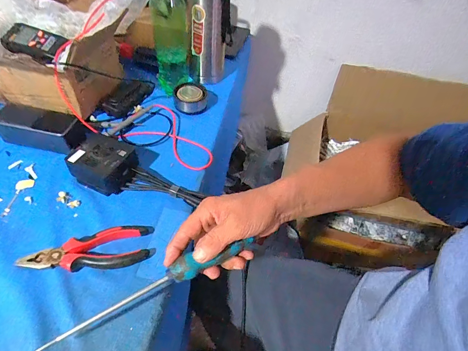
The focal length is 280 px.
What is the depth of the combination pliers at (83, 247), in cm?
37.6
